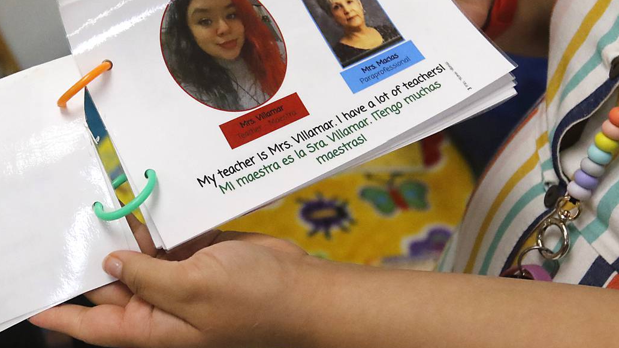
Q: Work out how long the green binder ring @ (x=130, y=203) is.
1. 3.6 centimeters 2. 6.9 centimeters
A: 1.
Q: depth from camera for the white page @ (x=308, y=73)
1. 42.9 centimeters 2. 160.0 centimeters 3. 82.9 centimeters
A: 1.
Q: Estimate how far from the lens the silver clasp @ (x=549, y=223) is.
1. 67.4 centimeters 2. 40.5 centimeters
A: 2.
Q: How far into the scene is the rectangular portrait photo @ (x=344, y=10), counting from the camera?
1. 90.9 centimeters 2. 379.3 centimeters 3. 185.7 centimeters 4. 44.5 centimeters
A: 4.
